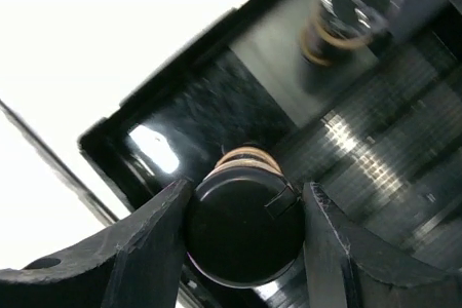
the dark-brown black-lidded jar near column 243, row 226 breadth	1.6 in
